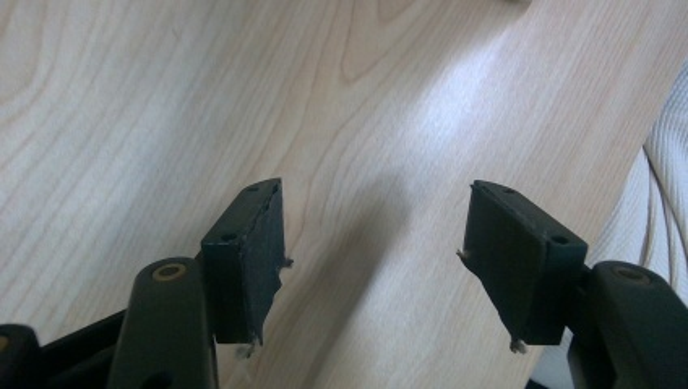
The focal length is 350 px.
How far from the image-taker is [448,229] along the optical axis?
139 mm

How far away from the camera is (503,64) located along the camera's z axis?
14.3 centimetres

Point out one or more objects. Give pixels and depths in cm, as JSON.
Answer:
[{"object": "white ribbed sleeve", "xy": [662, 211], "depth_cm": 20.1}]

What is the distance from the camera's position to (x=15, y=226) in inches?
4.62

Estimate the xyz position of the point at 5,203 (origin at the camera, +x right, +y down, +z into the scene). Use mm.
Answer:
(-113, 3, 117)

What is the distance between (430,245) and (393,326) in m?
0.035

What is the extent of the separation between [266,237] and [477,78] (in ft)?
0.351

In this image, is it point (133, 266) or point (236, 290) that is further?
point (133, 266)

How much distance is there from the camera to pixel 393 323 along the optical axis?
0.447 feet

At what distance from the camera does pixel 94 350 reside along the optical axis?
0.214 feet

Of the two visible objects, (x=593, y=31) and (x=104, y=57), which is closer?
(x=104, y=57)

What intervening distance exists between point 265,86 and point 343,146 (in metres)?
0.036

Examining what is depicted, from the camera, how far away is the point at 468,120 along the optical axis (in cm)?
14.0

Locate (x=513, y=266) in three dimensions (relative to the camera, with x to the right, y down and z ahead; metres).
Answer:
(0.040, 0.017, 0.082)

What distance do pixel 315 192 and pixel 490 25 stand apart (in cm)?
9.8

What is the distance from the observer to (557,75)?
0.480 ft

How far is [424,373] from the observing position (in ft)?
0.453

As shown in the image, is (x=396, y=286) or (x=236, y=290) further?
(x=396, y=286)
